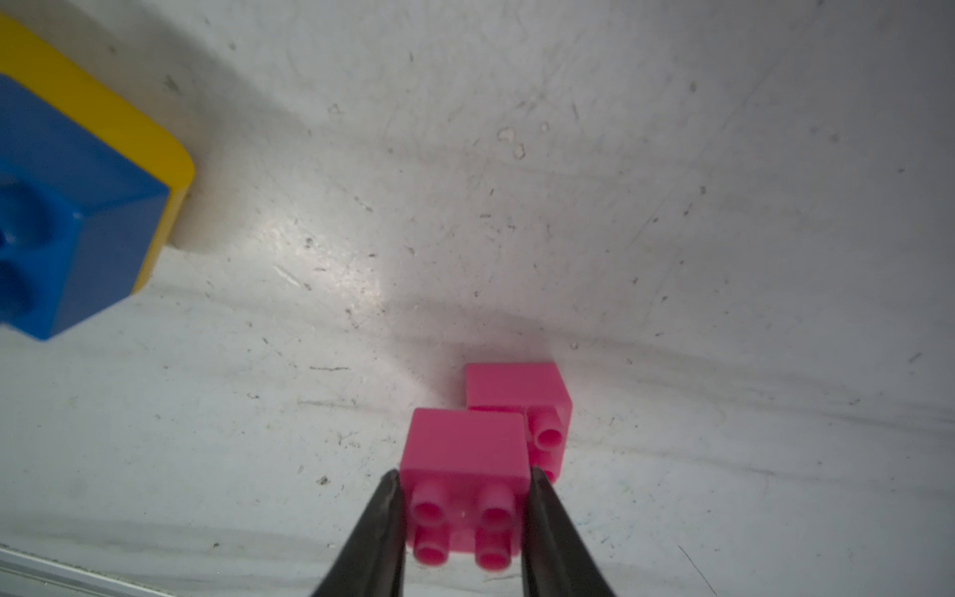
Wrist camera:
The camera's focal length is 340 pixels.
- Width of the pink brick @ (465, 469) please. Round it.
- ~0.03 metres
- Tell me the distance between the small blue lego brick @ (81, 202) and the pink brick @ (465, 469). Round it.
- ~0.08 metres
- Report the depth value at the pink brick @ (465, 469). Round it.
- ~0.07 metres
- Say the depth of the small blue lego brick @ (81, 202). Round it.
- ~0.06 metres
